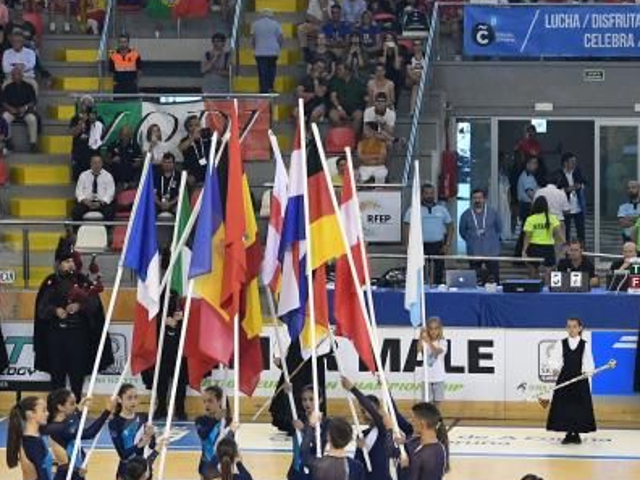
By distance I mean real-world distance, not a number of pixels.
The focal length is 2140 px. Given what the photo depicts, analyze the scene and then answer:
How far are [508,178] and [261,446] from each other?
9.24 m

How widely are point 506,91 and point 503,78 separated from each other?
0.71 ft

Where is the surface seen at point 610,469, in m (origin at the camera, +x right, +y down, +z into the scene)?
(3.39, 2.68, 24.88)

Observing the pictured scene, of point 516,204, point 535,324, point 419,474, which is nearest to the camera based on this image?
point 419,474

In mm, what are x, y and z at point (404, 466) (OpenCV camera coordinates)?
(697, 1859, 17591)

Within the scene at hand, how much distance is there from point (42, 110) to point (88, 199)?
404cm

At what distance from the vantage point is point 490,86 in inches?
1358

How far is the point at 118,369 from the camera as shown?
29.4 metres

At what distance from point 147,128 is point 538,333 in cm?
772

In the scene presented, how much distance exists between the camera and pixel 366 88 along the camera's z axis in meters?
33.5

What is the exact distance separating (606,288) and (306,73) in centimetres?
770

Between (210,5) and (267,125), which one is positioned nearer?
(267,125)

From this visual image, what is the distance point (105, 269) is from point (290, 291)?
33.9ft

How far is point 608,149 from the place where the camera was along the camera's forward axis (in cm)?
3491

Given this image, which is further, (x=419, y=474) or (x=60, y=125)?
(x=60, y=125)

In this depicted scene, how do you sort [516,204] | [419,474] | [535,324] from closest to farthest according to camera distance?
1. [419,474]
2. [535,324]
3. [516,204]

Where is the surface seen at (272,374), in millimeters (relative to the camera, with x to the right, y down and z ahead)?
(-618, 1747, 28004)

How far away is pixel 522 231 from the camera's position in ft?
101

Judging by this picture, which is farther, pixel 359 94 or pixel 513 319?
pixel 359 94

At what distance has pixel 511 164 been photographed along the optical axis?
34.3 metres

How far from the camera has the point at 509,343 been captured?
2805 centimetres

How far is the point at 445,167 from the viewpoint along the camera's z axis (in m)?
33.0

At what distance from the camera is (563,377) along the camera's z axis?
26466 millimetres
